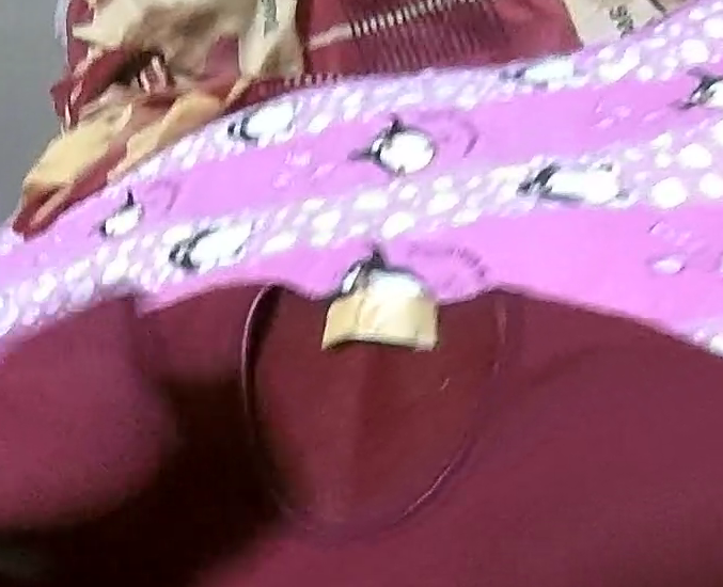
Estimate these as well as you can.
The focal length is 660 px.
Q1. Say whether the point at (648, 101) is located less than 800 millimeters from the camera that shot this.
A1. yes

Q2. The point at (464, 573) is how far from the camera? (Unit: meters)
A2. The point at (464, 573) sits about 0.189 meters away.

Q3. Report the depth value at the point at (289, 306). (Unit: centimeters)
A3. Maybe 27.6 centimeters.

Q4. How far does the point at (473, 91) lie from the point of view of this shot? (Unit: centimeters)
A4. Estimated at 41.3 centimeters.

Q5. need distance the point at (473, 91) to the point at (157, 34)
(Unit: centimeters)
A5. About 38.2 centimeters, straight-line.

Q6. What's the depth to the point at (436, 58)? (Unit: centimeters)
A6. About 65.0 centimeters from the camera.

